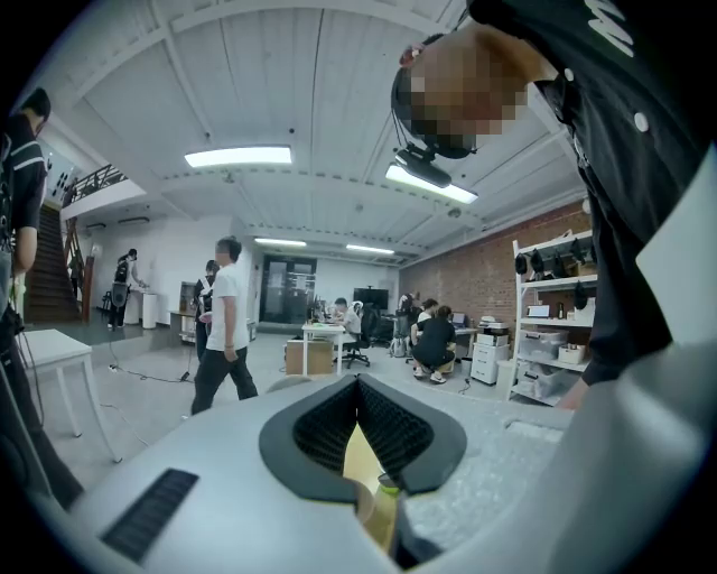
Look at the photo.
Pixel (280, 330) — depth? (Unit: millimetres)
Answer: Maybe 5236 millimetres.
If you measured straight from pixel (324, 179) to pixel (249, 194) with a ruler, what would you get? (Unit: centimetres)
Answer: It's about 147.3 centimetres.
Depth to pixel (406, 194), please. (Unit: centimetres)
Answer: The depth is 243.2 centimetres.
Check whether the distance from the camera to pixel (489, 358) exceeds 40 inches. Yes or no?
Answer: Yes.
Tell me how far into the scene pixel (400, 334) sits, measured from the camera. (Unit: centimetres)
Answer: Roughly 400.8 centimetres.
